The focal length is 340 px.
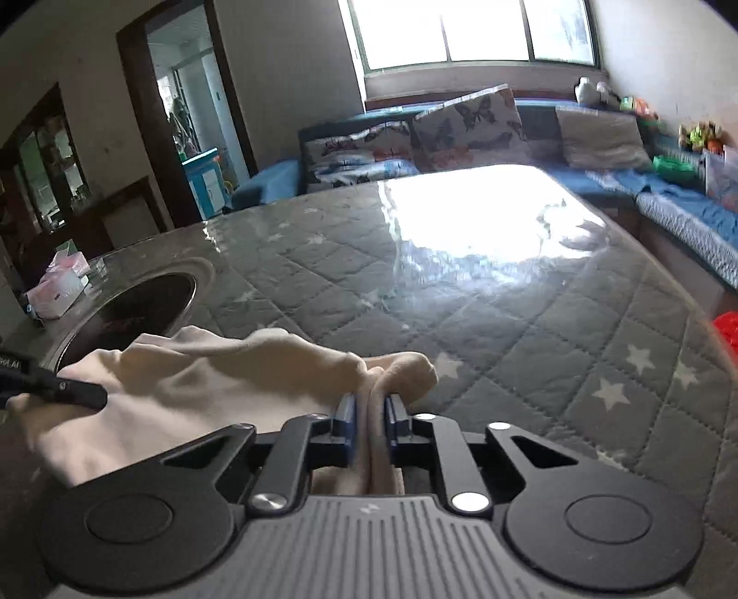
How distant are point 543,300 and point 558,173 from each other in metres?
1.701

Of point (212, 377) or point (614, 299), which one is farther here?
point (614, 299)

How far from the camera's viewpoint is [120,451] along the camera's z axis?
0.487 feet

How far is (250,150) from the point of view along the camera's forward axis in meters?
2.002

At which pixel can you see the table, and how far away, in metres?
(530, 332), 0.207 metres

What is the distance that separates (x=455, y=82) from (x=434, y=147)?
984 mm

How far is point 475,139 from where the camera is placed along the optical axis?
64.34 inches

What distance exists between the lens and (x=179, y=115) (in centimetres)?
294.1

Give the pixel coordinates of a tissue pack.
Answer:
[57,286]

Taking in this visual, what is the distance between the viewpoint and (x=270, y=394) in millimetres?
171

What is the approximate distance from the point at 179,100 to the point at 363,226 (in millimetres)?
4257

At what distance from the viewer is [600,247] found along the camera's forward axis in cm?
27.5

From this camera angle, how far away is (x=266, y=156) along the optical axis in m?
2.015

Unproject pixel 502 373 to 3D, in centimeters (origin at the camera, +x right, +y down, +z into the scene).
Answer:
(7.7, 3.1, 18.6)

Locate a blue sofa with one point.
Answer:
[682, 207]

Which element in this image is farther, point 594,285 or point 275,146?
point 275,146

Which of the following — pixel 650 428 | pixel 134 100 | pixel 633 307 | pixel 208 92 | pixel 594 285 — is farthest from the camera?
pixel 208 92

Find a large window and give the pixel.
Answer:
[466,32]

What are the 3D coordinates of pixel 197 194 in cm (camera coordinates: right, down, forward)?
(-165.5, -120.1, 281.8)

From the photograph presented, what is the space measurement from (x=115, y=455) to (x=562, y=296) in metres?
0.319

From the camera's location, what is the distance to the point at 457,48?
2017 millimetres
